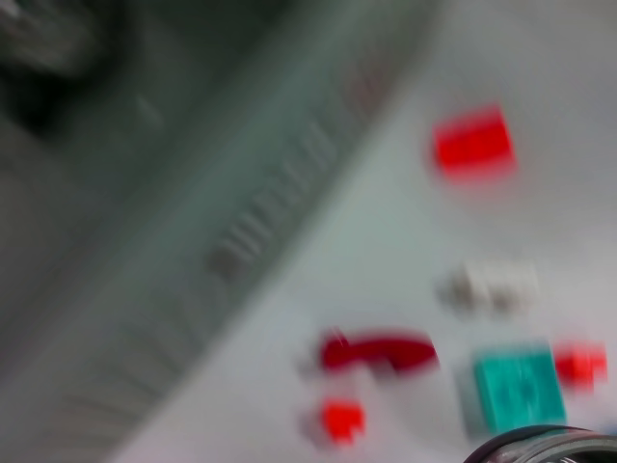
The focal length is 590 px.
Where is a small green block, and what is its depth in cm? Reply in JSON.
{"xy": [519, 391], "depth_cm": 25.6}
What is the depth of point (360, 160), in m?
0.293
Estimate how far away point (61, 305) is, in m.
0.256
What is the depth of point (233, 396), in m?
0.253
